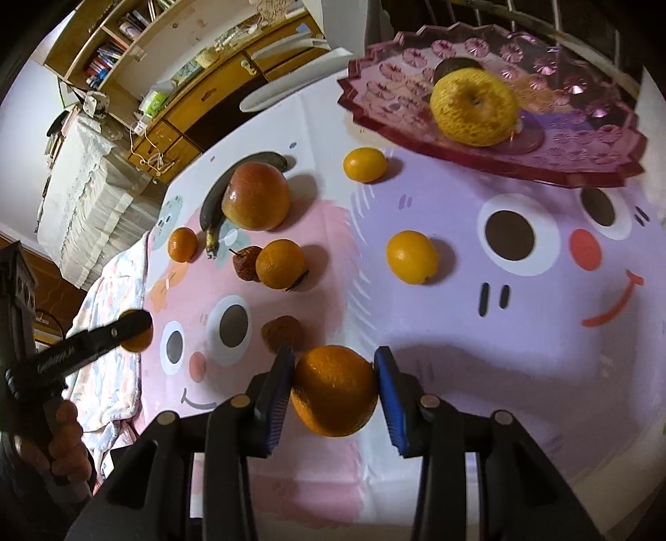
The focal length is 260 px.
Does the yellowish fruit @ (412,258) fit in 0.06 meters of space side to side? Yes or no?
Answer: yes
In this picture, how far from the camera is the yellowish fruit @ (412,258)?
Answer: Depth: 0.145 meters.
